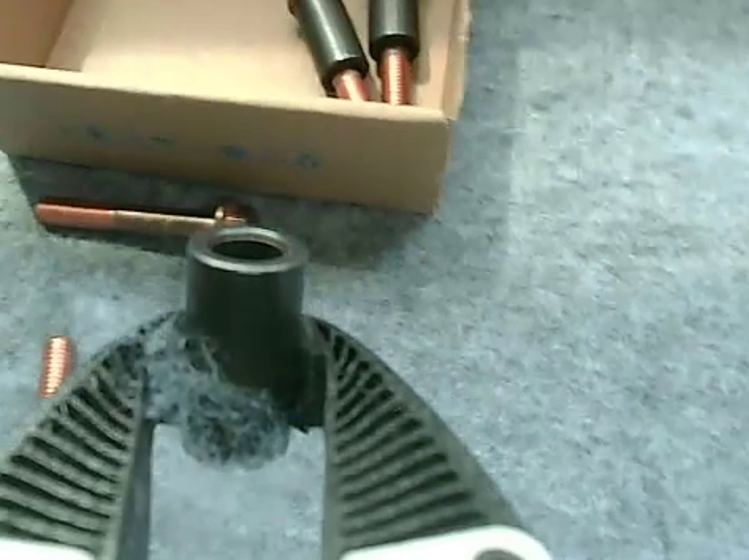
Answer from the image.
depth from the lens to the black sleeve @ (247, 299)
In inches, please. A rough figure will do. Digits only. 4
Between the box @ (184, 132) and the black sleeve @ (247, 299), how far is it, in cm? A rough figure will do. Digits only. 12
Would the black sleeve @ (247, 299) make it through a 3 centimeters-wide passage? yep
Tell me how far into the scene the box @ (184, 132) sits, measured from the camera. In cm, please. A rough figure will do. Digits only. 21
